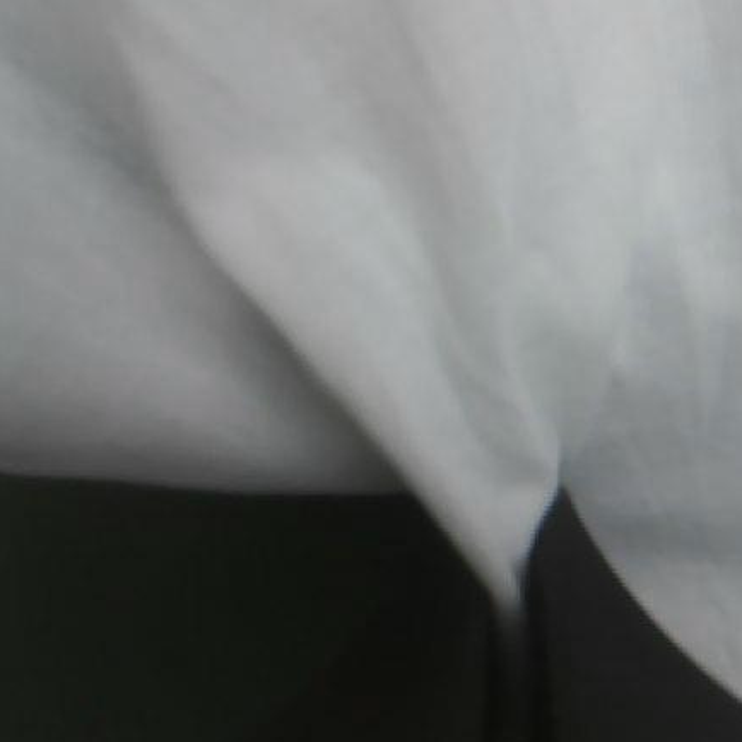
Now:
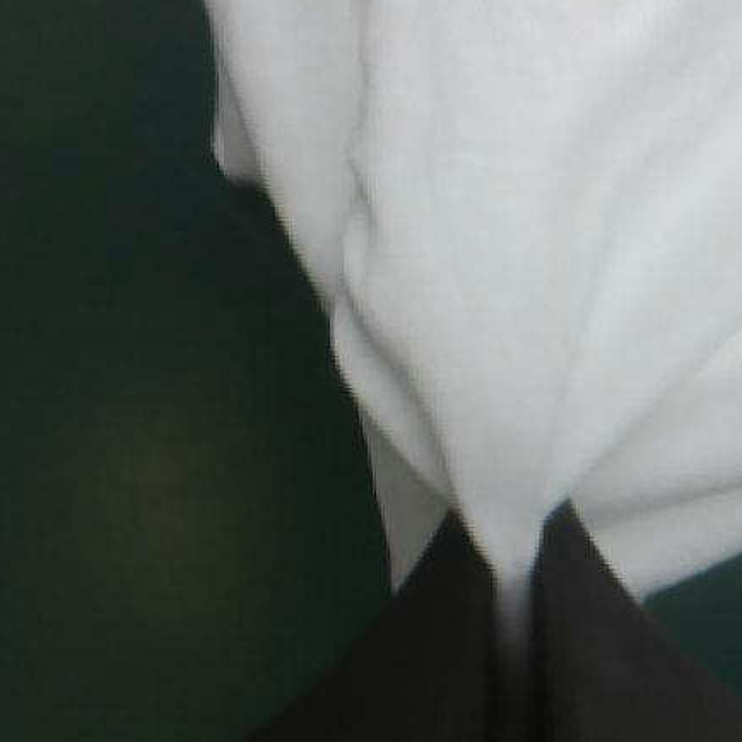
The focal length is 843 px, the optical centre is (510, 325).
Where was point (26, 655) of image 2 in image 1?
out of view
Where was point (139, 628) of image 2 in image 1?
out of view
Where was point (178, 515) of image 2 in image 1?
out of view
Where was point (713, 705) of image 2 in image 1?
on the gripper
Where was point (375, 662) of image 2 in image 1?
on the gripper
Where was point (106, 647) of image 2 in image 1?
out of view
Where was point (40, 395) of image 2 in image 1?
out of view
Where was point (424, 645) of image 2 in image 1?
on the gripper
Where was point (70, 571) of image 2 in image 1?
out of view
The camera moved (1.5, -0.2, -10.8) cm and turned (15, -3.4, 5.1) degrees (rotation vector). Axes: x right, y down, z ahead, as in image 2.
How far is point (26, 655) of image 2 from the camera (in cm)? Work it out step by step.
In image 1: out of view, so can't triangulate
Estimated depth ≈ 21.6 cm
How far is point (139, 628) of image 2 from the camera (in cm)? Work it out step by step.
In image 1: out of view, so can't triangulate
Estimated depth ≈ 21.6 cm
